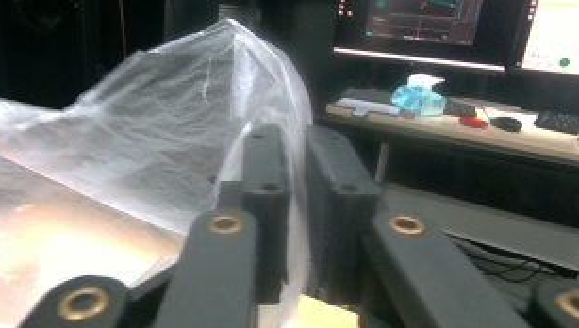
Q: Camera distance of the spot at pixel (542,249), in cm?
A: 153.9
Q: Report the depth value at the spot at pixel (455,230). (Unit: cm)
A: 164.4
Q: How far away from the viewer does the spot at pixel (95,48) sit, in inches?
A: 55.6
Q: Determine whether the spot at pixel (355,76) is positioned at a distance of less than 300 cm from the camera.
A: yep
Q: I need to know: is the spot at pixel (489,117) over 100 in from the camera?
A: nope
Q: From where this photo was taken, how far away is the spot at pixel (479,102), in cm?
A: 149.3
